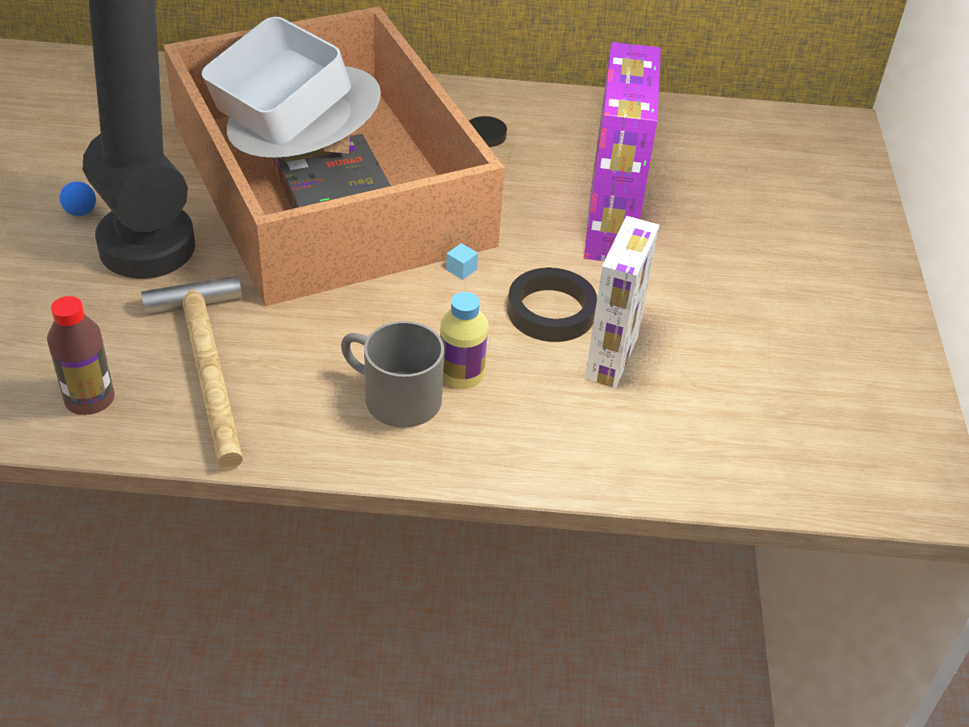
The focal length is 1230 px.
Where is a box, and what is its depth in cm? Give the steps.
Position in the image: (621, 300)
Edges: (604, 384), (635, 219)
Size in the image = sqrt((635 - 604)^2 + (384 - 219)^2) = 168 px
Physical size: about 18.6 cm
Depth = focal length * physical size / size in the image = 1230 * 18.6 / 168 = 136.2 cm
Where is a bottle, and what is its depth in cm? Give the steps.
Position in the image: (79, 359)
Edges: (53, 361), (104, 348)
Size in the image = sqrt((104 - 53)^2 + (361 - 348)^2) = 53 px
Physical size: about 5.2 cm
Depth = focal length * physical size / size in the image = 1230 * 5.2 / 53 = 120.7 cm
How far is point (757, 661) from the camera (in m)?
2.18
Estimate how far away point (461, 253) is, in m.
1.48
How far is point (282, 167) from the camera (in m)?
1.57
